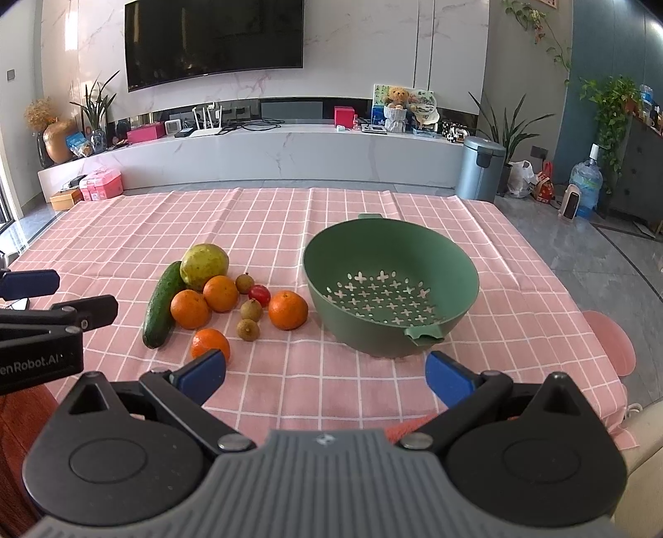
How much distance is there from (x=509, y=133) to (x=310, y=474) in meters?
2.173

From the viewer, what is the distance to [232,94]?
5.543 ft

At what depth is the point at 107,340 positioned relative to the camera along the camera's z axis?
322 millimetres

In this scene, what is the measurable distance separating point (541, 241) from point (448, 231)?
1.268 metres

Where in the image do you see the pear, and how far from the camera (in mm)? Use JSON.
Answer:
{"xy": [204, 266], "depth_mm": 369}

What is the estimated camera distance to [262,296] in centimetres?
37.7

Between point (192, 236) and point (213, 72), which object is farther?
point (213, 72)

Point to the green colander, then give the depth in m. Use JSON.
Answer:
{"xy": [456, 265], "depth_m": 0.358}

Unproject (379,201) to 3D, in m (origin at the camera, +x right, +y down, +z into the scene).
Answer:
(0.112, -0.168, 0.647)

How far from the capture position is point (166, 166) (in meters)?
1.728

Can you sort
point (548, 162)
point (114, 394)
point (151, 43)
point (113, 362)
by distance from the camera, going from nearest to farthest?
point (114, 394), point (113, 362), point (151, 43), point (548, 162)

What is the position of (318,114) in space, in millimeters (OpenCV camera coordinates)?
(-56, -1096, 1859)

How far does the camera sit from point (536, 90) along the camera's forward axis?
153.9cm

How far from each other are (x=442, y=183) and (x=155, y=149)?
1.856 m

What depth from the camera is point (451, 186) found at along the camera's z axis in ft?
5.947

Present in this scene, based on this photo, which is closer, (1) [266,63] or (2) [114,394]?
(2) [114,394]

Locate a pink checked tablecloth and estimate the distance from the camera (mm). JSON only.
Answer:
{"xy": [249, 219], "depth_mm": 567}

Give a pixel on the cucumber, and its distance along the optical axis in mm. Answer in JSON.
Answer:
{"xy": [160, 308], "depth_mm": 329}

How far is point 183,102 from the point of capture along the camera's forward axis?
1.694 metres

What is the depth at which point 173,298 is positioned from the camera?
1.106 feet

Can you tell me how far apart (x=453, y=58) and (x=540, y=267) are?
1790 mm
